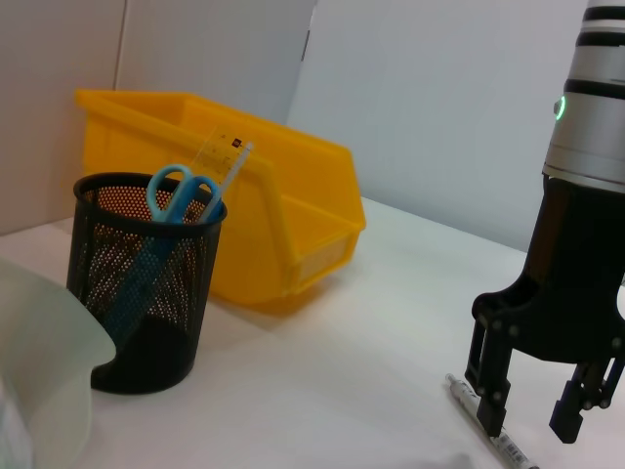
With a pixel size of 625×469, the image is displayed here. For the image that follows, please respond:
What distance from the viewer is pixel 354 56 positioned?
852mm

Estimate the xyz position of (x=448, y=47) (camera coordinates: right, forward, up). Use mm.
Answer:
(192, 805, 255)

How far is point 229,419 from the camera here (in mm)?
337

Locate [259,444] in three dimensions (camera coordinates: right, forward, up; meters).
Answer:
(-0.025, 0.324, -0.112)

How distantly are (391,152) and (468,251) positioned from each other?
0.660ft

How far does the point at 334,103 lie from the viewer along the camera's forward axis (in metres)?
0.880

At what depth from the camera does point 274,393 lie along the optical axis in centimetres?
37.0

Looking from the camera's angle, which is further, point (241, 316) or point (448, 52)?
point (448, 52)

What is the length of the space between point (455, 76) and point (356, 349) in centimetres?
50.1

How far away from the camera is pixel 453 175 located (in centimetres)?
84.5

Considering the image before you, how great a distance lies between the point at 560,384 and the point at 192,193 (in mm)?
326

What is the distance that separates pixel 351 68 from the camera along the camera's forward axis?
0.858 metres

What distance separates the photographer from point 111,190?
0.359 metres

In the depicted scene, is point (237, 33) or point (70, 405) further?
point (237, 33)

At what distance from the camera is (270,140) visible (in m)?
0.550

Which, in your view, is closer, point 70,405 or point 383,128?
point 70,405

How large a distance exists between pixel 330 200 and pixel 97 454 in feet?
1.009

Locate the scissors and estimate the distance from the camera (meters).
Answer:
[176,193], 0.353 meters
